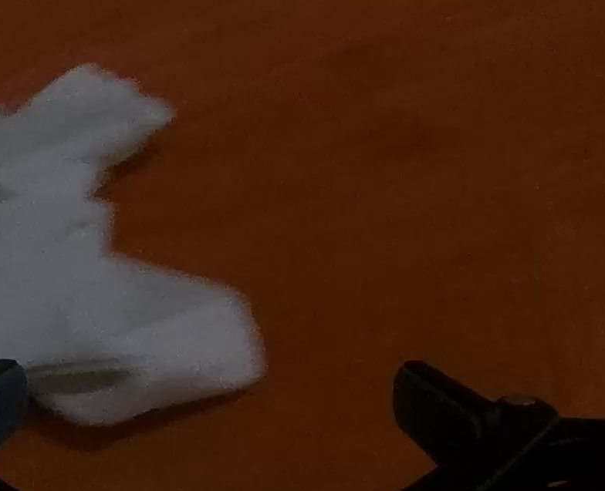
Q: Need depth of the spot at pixel x=534, y=364 from the camera.
A: around 29.5 centimetres
Q: Estimate how far the spot at pixel x=535, y=289 lies from the spot at pixel x=191, y=42 in the physical scene.
A: around 34.9 centimetres
Q: Estimate the distance from the camera to the spot at pixel x=535, y=289.
A: around 32.3 centimetres
Q: Estimate the distance from the camera to the spot at pixel x=354, y=142.
A: around 39.9 centimetres
Q: is the spot at pixel x=585, y=389 closer than 60 centimetres to the camera
(yes/no)
A: yes
Q: I'd like the distance from the camera to the spot at pixel x=376, y=475.
A: around 26.7 centimetres
Q: Which is further off, the spot at pixel x=191, y=42 or the spot at pixel x=282, y=393?
A: the spot at pixel x=191, y=42
